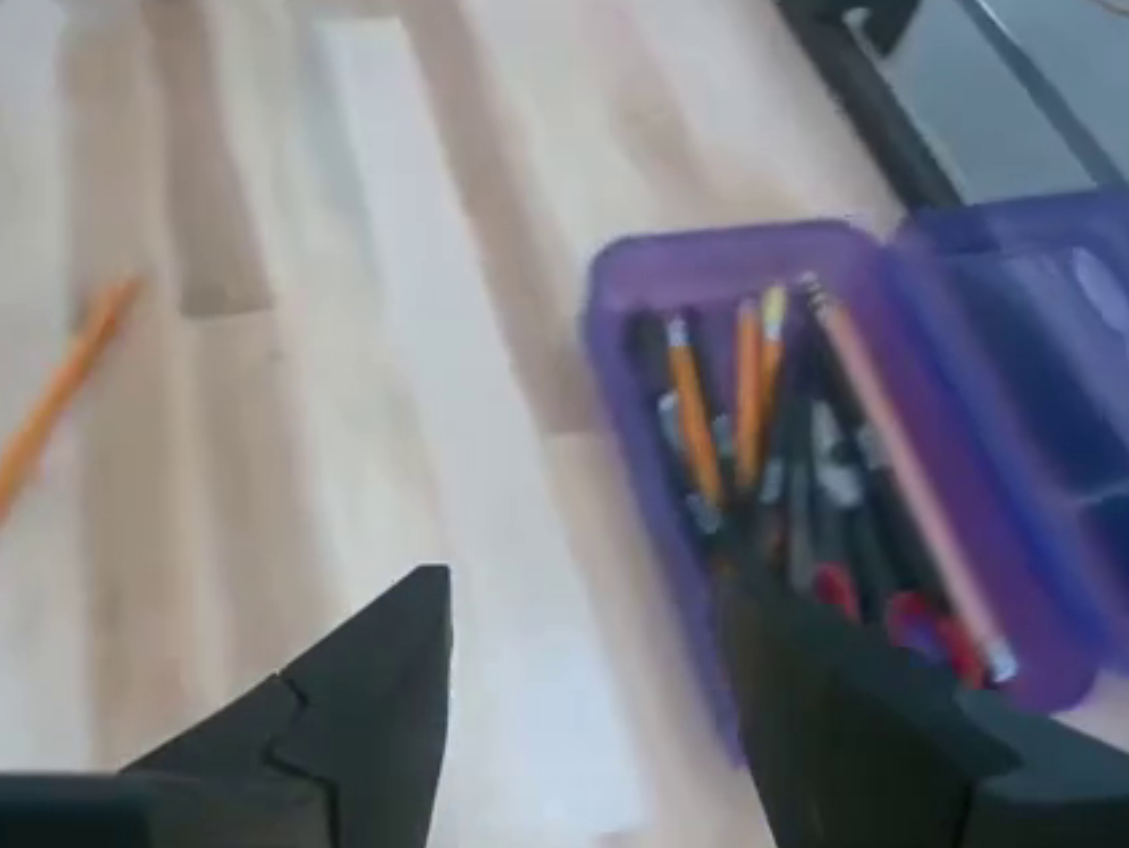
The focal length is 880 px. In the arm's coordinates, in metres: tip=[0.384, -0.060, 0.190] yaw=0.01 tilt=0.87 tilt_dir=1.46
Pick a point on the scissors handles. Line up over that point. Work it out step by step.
Scissors handles: pixel (926, 626)
Spot straight below the gripper: (450, 802)
Error right in the picture ~ 0.178 m
Error up in the picture ~ 0.063 m
Picture right, in the arm's axes = (cos(yaw), sin(yaw)) = (cos(0.01), sin(0.01)) = (1.000, 0.010)
Picture up, in the arm's axes = (-sin(yaw), cos(yaw)) = (-0.010, 1.000)
Move = error right * picture right + error up * picture up = 0.178 * (1.000, 0.010) + 0.063 * (-0.010, 1.000) = (0.177, 0.065) m
Goal = tip + move = (0.384, -0.060) + (0.177, 0.065) = (0.561, 0.005) m
Distance to move = sqrt(0.177**2 + 0.065**2) = 0.189 m
Lined up before the move (within 0.02 m)? 0.189 >= 0.02, so no
